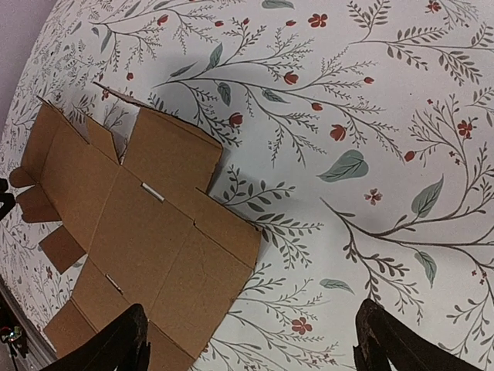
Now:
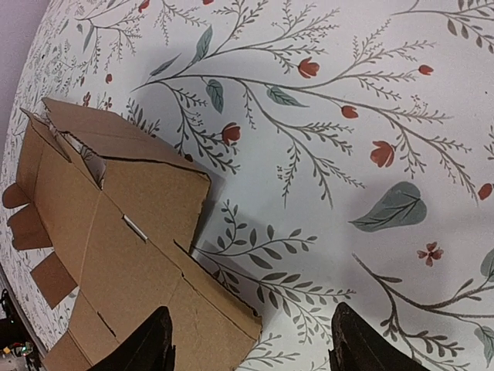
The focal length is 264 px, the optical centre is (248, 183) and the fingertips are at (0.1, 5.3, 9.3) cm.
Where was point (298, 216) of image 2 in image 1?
[282, 173]
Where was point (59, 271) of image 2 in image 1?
[68, 241]
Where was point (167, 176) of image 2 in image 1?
[187, 147]
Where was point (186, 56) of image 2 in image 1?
[201, 64]
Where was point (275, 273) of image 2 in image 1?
[266, 214]
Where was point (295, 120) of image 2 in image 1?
[280, 111]
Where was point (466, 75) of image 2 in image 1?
[397, 83]
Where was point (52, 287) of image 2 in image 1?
[61, 255]
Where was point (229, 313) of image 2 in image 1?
[232, 247]
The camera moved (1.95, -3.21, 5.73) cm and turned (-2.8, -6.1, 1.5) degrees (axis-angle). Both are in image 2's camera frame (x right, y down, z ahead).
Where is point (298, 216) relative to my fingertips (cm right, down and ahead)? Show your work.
In image 1: (282, 173)
Lens distortion: small
With the camera's turn undone = (282, 173) rotated by (2.8, 6.1, -1.5) degrees = (311, 158)
Disparity in y = 158 - 216 = -58 px
Pixels from centre = 158 - 183 = -25 px
Depth = (focal length · move down - pixels from centre · move ahead) / disparity = (264 · (-3.21) - (-25) · 5.73) / (-58) = (-847.44 - (-143.25)) / (-58) = -704.19 / (-58) = 12.1 cm
Right of the camera = (x - centre x) · depth / focal length = (298 - 248) · 12.1 / 264 = 2.3 cm
Down from the camera = (y - centre y) · depth / focal length = (216 - 183) · 12.1 / 264 = 1.5 cm
From the fingertips = (right, down, depth) - fingertips = (2.3, 1.5, 12.1) - (0.1, 5.3, 9.3) = (2.2, -3.8, 2.8) cm
Between the fingers? no
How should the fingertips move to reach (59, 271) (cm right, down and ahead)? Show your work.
In image 1: (68, 241)
Lens distortion: too large to triangulate
Depth ≈ 21.4 cm
Right of the camera ≈ -19.5 cm
Down from the camera ≈ 9.1 cm
From the fingertips = (right, down, depth) - fingertips = (-19.5, 9.1, 21.4) - (0.1, 5.3, 9.3) = (-19.6, 3.8, 12.1) cm
Between the fingers? no
